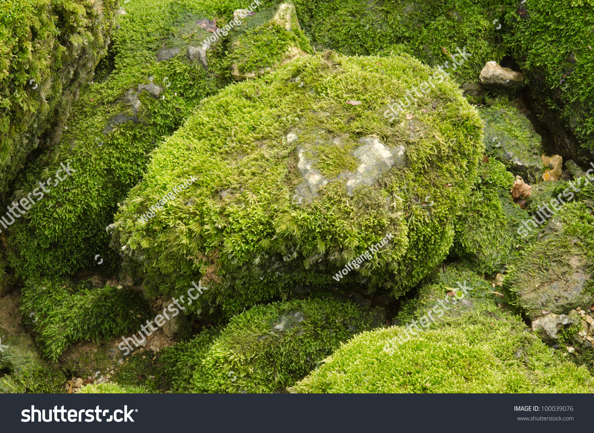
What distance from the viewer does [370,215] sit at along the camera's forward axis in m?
4.28

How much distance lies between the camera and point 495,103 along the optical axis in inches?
232

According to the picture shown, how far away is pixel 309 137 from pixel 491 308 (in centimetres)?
259

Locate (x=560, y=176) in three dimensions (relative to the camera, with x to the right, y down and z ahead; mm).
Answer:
(3254, -494, 5629)

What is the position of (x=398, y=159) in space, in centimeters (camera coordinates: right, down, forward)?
(100, -57, 451)

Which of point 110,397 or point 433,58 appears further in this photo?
point 433,58

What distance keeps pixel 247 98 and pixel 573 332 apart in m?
4.22

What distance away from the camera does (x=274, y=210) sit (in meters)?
4.35

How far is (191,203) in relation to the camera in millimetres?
4543

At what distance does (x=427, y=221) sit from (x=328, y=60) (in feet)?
7.16

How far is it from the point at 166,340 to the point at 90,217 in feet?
5.62

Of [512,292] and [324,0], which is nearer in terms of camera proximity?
[512,292]

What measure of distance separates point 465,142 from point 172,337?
3984 mm

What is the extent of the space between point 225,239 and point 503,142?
11.9 feet

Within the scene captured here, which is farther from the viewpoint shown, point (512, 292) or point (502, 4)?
point (502, 4)

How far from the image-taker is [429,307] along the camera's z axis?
4777 millimetres

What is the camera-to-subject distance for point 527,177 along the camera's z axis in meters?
5.55

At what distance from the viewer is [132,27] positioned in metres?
5.84

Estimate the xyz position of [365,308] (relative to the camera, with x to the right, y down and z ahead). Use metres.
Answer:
(0.75, 1.01, 4.98)

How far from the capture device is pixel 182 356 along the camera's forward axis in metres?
4.98

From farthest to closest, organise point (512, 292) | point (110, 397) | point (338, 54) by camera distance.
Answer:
point (338, 54), point (512, 292), point (110, 397)

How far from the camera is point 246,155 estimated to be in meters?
4.75

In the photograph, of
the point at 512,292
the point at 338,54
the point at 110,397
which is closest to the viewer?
the point at 110,397
